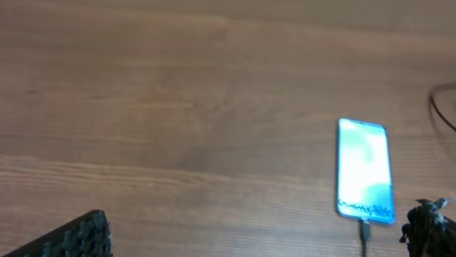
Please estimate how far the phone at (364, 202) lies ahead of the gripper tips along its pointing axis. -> 0.23 m.
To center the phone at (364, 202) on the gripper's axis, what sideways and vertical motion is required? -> Right 0.15 m / down 0.19 m.
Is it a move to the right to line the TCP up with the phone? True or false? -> True.
